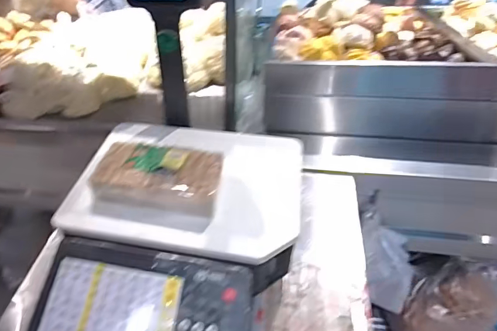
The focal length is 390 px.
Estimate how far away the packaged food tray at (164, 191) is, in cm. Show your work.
Endpoints: (90, 174), (216, 195)
Actual span: about 21.6 cm
Apparent span = sqrt((216 - 90)^2 + (195 - 174)^2) = 128 px
Distance from the camera = focal length * actual span / apparent span = 390 * 21.6 / 128 = 65.8 cm
